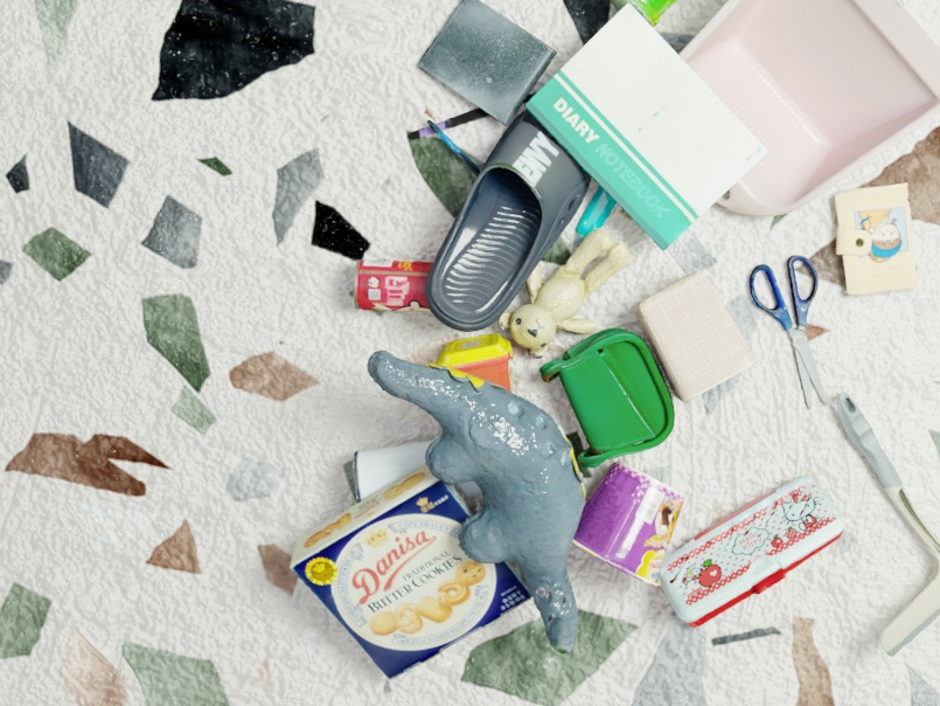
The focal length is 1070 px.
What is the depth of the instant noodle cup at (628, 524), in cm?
112.0
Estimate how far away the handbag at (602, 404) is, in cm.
113.1
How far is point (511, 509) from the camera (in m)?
1.00
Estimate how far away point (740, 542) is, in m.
1.08
